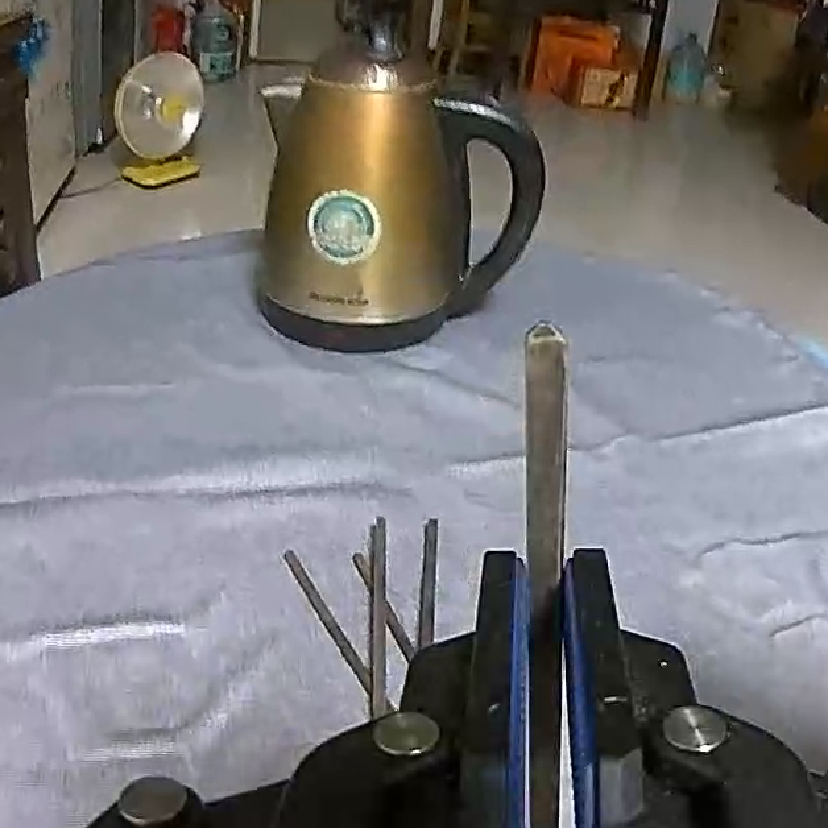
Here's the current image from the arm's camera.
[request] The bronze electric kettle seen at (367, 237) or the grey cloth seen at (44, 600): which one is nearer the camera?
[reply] The grey cloth.
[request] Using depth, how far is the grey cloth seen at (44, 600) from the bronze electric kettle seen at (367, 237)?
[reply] 32.9 cm.
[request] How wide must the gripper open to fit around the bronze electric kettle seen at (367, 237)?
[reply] 20.7 cm.
